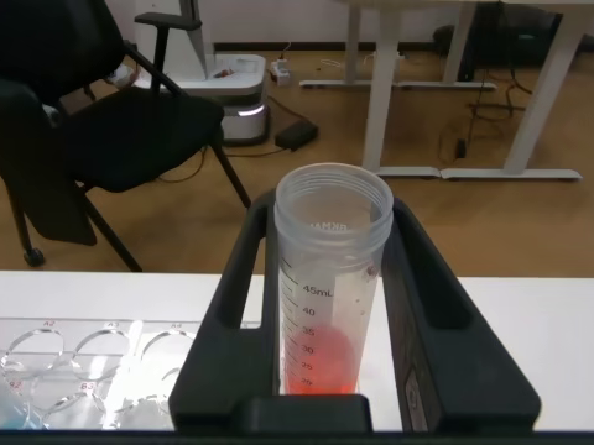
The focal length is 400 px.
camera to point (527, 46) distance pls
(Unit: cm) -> 256.2 centimetres
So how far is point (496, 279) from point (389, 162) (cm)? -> 150.1 centimetres
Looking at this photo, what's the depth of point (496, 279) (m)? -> 0.336 metres
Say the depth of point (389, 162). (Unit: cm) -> 178.3 centimetres
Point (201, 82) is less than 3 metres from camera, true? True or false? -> True
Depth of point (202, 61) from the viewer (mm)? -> 1699 millimetres
